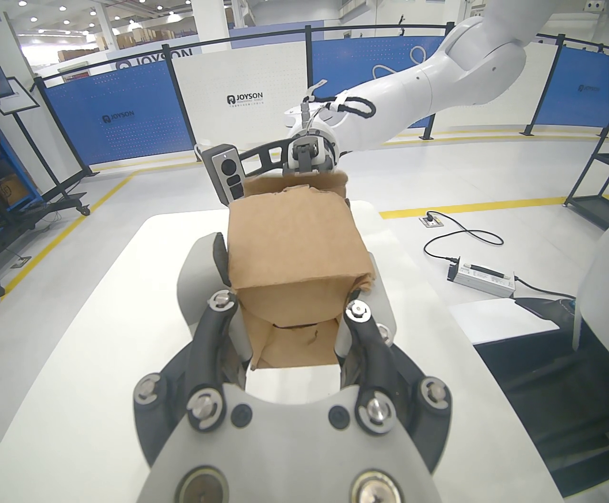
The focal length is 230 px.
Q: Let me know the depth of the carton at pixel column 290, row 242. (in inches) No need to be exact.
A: I'd estimate 5 in.
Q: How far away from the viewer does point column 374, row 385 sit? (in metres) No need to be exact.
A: The depth is 0.07 m.
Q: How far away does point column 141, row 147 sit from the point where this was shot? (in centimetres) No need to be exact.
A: 263 cm from the camera.
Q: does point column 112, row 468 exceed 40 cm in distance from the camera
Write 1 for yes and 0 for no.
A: 0
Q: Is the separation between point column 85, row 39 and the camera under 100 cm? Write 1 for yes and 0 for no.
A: 0
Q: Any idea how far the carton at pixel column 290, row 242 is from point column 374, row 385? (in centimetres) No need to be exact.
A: Best guess: 7 cm.
